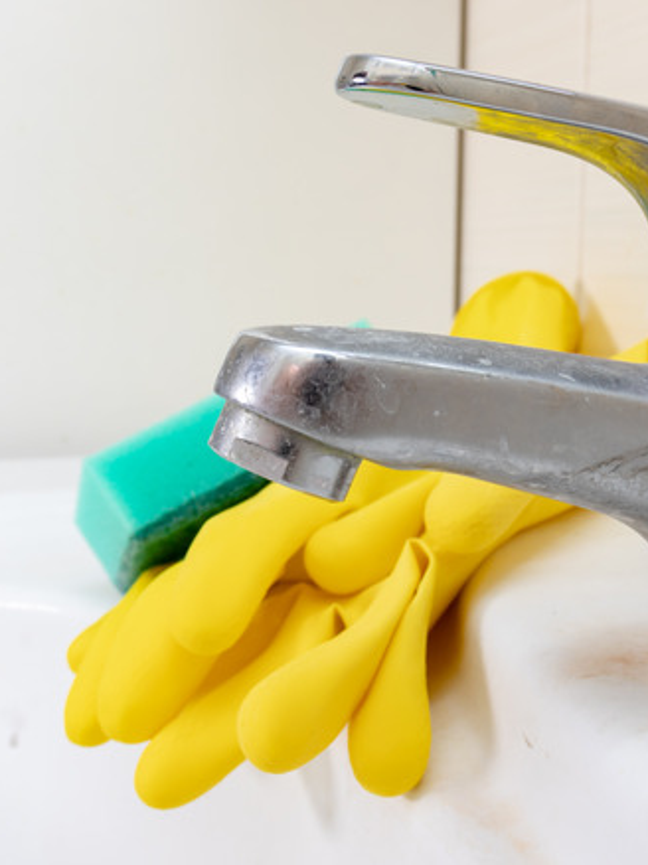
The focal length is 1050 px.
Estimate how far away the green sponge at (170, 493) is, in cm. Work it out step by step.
Endpoints: (107, 576), (266, 480)
True span ≈ 6.8 cm
Span in pixels = √((266 − 107)² + (576 − 480)²) = 186 px
Depth = focal length × true span ÷ span in pixels = 1050 × 6.8 ÷ 186 = 38.4 cm
